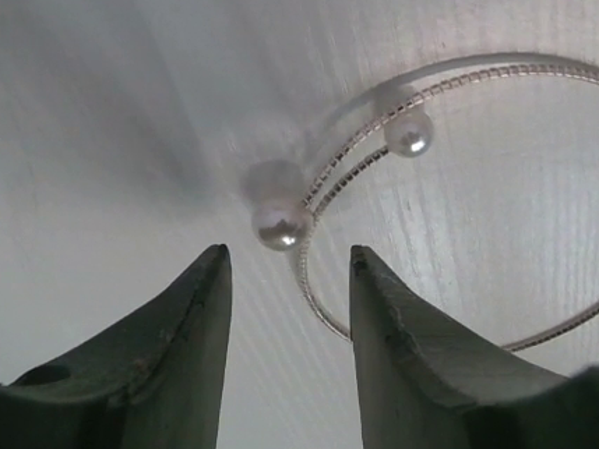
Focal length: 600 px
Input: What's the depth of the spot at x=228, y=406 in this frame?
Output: 22.5 cm.
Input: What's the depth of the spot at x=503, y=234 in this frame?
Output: 17.1 cm.
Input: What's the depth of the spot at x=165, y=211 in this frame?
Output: 15.9 cm.
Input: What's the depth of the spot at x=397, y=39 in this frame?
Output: 12.9 cm.
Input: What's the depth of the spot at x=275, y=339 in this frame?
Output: 19.9 cm.
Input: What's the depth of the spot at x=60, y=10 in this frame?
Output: 12.1 cm.
